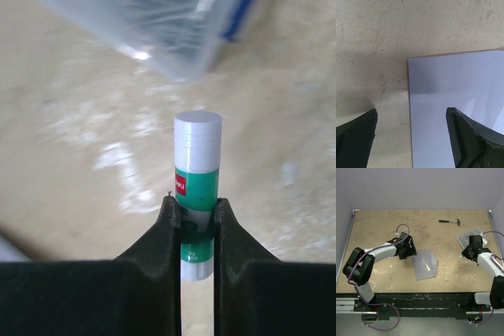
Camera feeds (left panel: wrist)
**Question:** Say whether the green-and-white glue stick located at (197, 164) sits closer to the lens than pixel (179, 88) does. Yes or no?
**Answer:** Yes.

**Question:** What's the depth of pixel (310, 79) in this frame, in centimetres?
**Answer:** Roughly 16.4 cm.

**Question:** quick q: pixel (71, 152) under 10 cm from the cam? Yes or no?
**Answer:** No.

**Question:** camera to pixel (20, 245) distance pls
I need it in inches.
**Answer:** Roughly 12.1 in.

